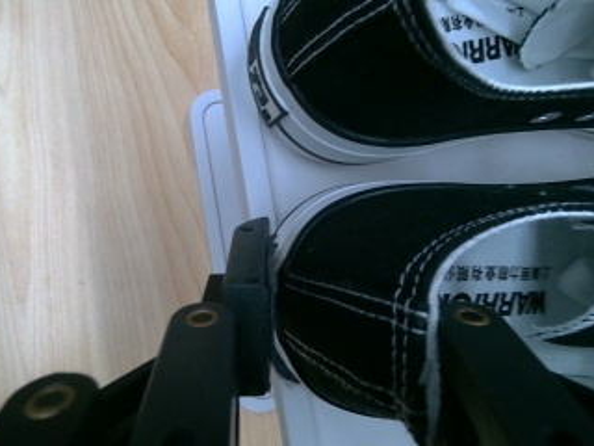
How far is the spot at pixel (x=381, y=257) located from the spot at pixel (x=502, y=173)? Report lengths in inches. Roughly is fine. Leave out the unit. 4
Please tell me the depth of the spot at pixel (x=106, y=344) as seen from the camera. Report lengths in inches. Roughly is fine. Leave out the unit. 11
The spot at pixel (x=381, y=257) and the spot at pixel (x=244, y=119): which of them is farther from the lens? spot at pixel (x=244, y=119)
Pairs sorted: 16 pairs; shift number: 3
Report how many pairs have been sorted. 16 pairs
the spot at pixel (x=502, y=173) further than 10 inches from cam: no
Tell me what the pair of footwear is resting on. A white surface
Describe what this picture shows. Two black shoes with white soles and white stitching sit on a white surface above a light wood-grain surface, with a black gripper at the heel of one of them.
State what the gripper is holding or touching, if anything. The gripper has its fingers around the heel of a black shoe.
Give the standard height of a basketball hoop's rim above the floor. A standard basketball rim is 10 feet, or about 3.05 metres, above the floor.
